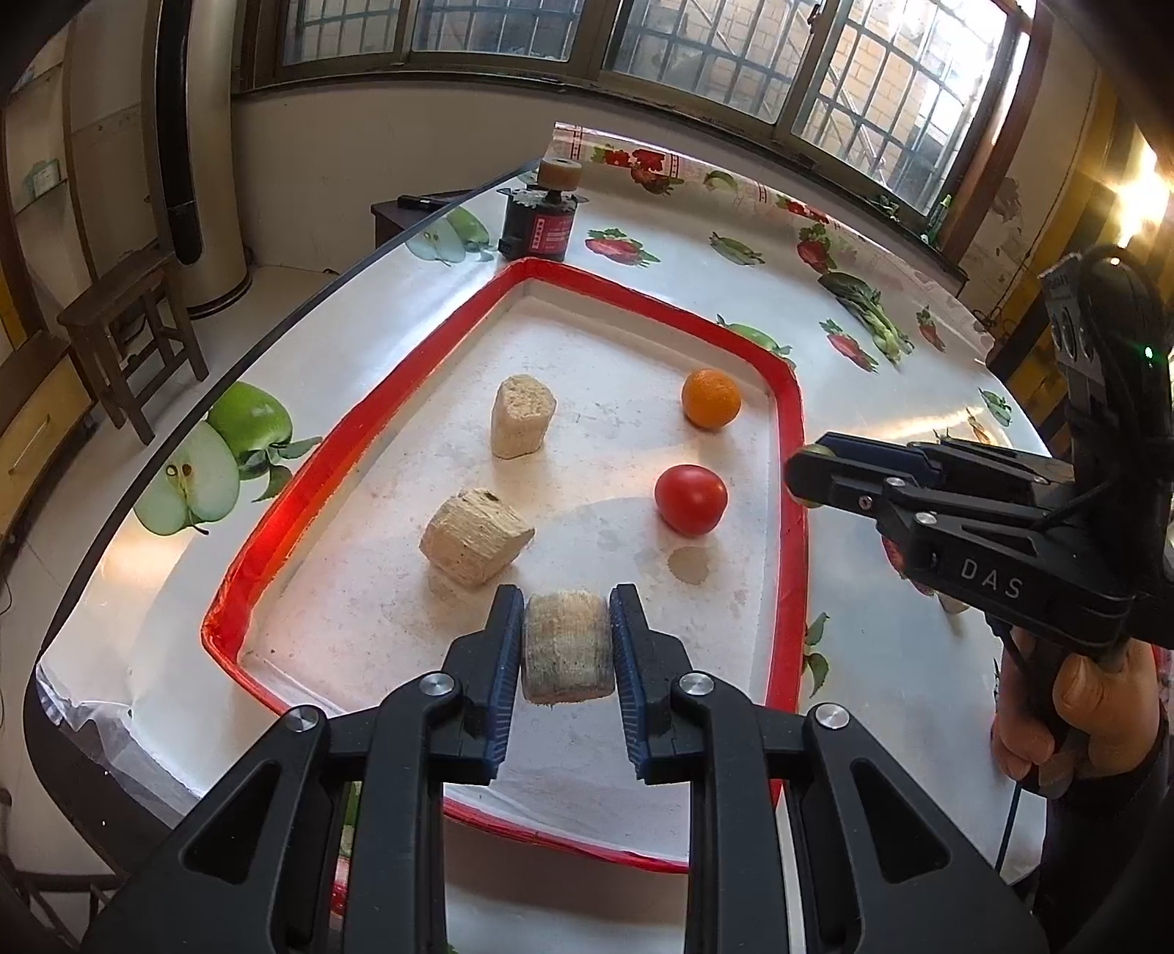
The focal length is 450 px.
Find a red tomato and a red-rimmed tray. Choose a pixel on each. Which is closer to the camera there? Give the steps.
Red tomato: at (690, 494), depth ≈ 19.3 cm
Red-rimmed tray: at (336, 541), depth ≈ 17.0 cm
Depths: 17.0 < 19.3
Answer: red-rimmed tray
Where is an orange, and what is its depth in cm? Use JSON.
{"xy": [711, 398], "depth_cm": 23.8}
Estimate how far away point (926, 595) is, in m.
0.221
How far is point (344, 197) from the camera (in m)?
1.293
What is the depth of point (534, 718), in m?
0.146
